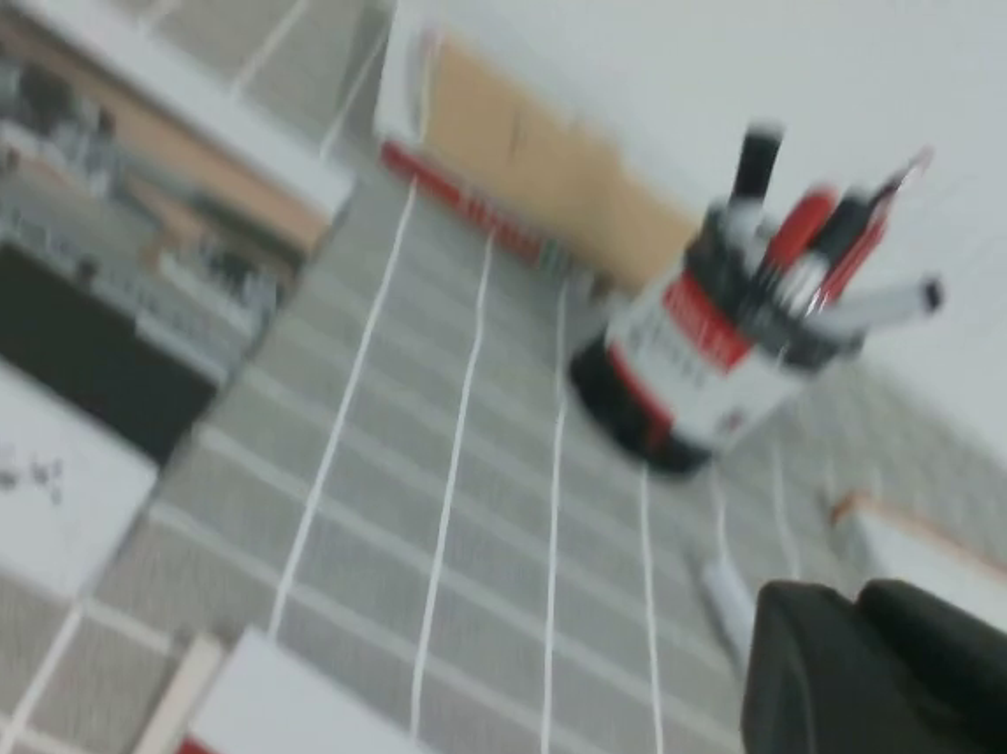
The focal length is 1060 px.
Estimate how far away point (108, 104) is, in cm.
42.5
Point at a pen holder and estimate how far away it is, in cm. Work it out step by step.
Location: (703, 355)
Endpoints: (625, 449), (773, 294)
Span in the image = sqrt((773 - 625)^2 + (449 - 294)^2) = 214 px
Physical span ≈ 9.5 cm
Depth = focal length * physical span / span in the image = 1060 * 9.5 / 214 = 47.1 cm
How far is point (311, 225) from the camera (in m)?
0.454
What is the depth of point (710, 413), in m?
0.473
